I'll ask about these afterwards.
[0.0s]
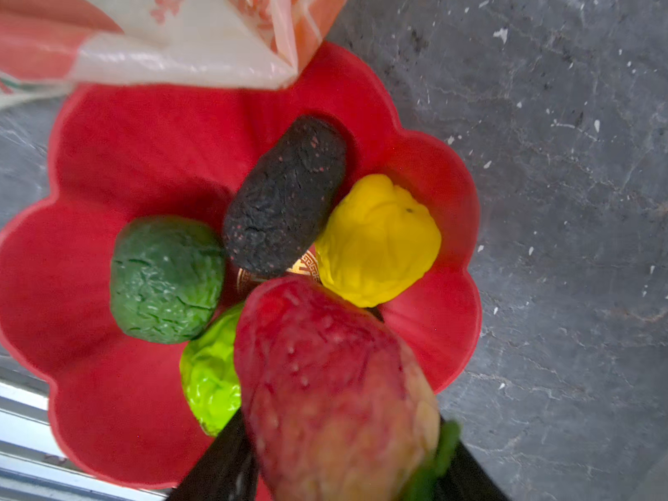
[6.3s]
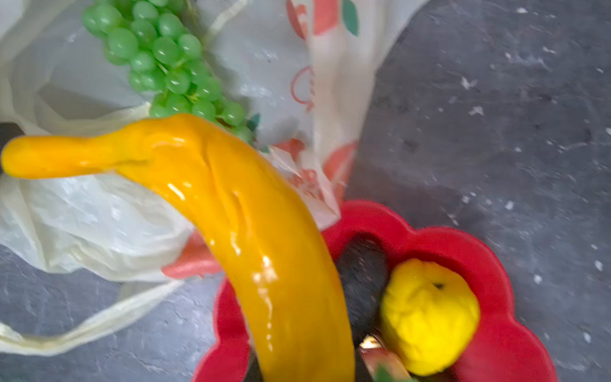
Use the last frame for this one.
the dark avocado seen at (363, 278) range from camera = 21.3 centimetres.
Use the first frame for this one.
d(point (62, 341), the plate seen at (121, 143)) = 9.9 centimetres.
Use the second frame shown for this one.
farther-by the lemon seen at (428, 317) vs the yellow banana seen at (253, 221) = 11.9 centimetres.
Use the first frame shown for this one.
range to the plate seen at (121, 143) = 13.4 centimetres.
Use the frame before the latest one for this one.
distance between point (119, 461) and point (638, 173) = 43.9 centimetres.
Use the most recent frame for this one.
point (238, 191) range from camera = 7.5 centimetres.
